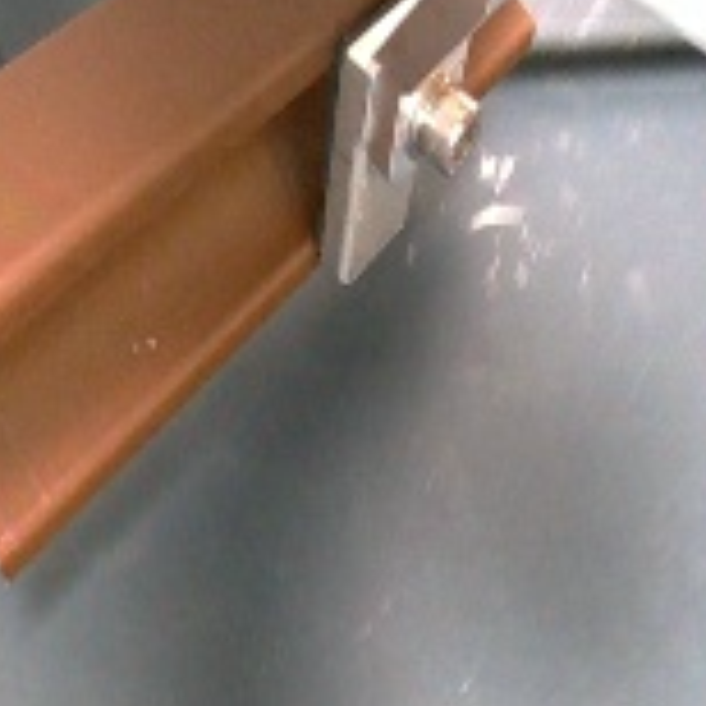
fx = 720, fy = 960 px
The distance from the camera to the surface at (213, 231) is 5 inches.
Between the surface at (547, 369) and the surface at (593, 625), the one lying at greater depth is the surface at (547, 369).
The picture puts the surface at (314, 634) at a depth of 5 inches.
The surface at (547, 369) and the surface at (488, 488) are 1 inch apart.
The camera sees the surface at (167, 653) at a depth of 5 inches.
A string stretched from the surface at (167, 653) to the surface at (593, 625) would measure 3 inches.
From the viewpoint of this photo, the surface at (488, 488) is 6 inches away.
